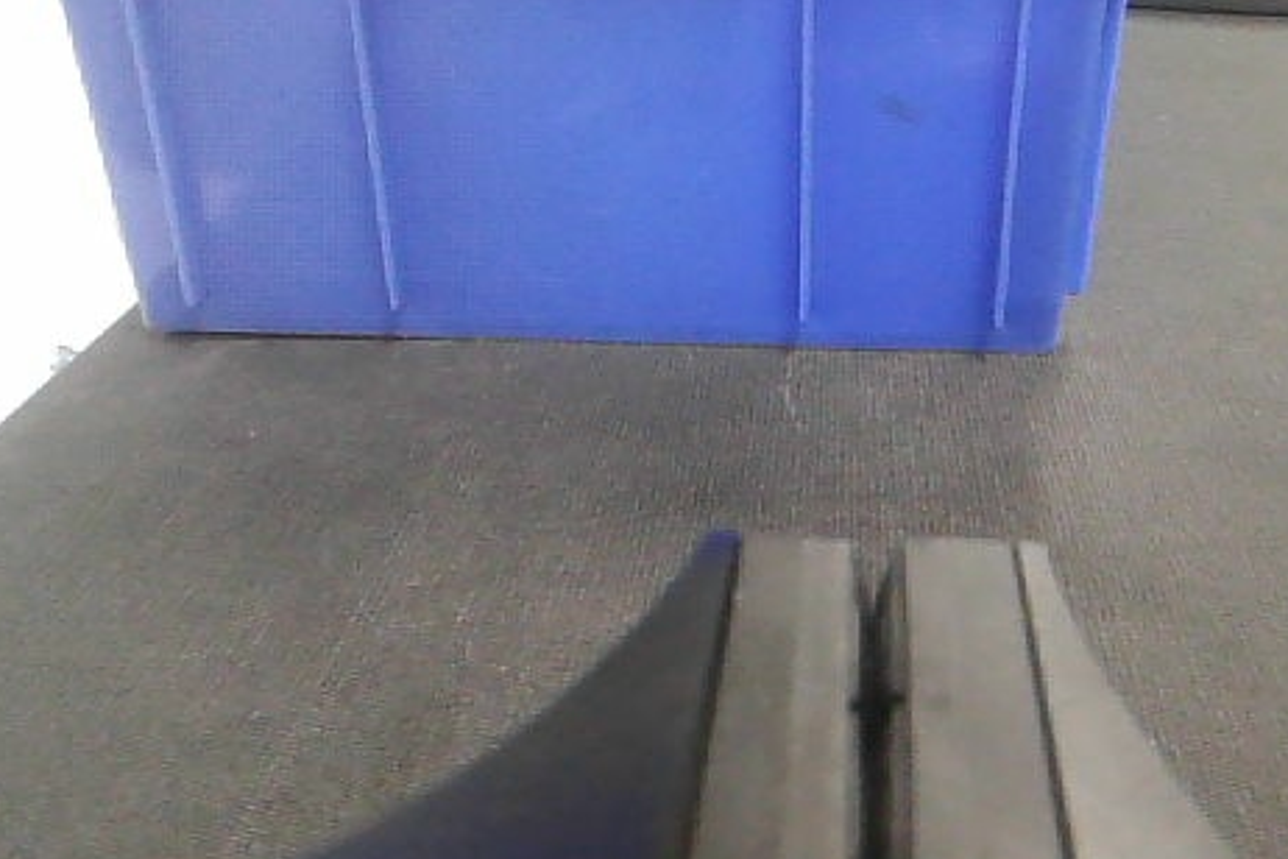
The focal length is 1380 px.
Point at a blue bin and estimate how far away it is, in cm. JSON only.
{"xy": [600, 40], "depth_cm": 41.5}
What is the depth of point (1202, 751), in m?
0.299
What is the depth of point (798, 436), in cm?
41.5
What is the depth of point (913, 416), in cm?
43.0
